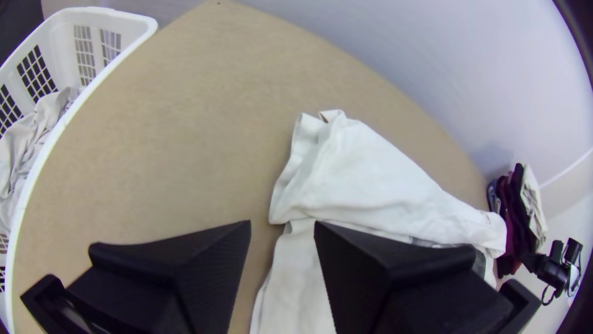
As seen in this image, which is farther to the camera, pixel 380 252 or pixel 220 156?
pixel 220 156

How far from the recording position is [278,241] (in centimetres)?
17.8

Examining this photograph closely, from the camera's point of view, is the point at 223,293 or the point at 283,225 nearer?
the point at 223,293

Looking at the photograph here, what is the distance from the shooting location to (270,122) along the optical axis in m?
0.23

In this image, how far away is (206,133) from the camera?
193 mm

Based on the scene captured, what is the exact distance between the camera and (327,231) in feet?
0.29

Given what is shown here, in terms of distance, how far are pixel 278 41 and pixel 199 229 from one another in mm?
294

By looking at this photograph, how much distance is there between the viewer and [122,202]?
14.1 cm

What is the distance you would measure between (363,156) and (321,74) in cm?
17.0

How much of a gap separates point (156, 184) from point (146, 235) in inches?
1.75

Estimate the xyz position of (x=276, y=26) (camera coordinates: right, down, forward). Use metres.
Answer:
(-0.009, -0.257, 0.316)

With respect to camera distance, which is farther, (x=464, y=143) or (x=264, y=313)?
(x=464, y=143)

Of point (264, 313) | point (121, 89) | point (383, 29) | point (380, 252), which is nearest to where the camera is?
point (380, 252)

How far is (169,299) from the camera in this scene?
36 mm

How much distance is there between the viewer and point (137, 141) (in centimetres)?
16.4

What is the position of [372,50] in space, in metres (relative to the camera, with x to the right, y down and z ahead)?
(0.199, -0.263, 0.381)

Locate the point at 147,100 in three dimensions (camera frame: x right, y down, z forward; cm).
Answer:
(-14.0, -7.3, 18.1)

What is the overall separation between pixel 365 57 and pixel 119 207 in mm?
505

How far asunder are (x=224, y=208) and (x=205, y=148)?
0.06 metres

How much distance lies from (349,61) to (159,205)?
0.38 meters

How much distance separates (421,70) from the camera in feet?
1.23

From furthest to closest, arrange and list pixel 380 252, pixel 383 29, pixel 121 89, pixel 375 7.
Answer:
pixel 383 29, pixel 375 7, pixel 121 89, pixel 380 252

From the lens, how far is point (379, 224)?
202mm
